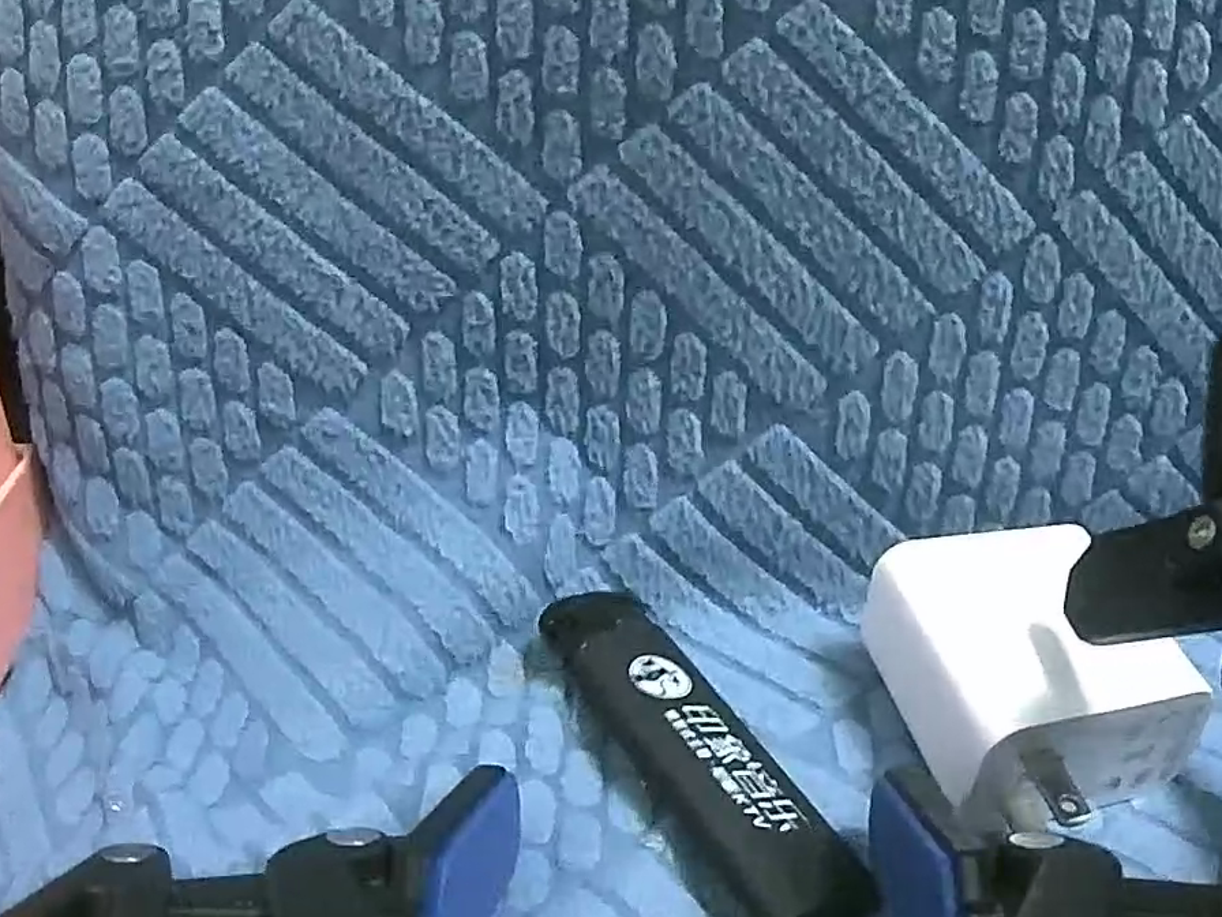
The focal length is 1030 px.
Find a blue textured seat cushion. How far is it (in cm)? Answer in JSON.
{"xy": [645, 244], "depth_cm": 18.7}
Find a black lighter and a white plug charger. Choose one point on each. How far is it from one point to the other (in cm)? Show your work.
Black lighter: at (703, 766), depth ≈ 17.1 cm
White plug charger: at (1027, 688), depth ≈ 16.5 cm
Offset in the image plane ≈ 5.6 cm
Depth offset = 17.1 - 16.5 = 0.6 cm
Distance = √(offset in the image plane² + depth offset²) = √(5.6² + 0.6²) = 5.6 cm
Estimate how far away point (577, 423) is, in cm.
20.4
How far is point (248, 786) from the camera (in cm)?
17.1
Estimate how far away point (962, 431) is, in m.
0.207
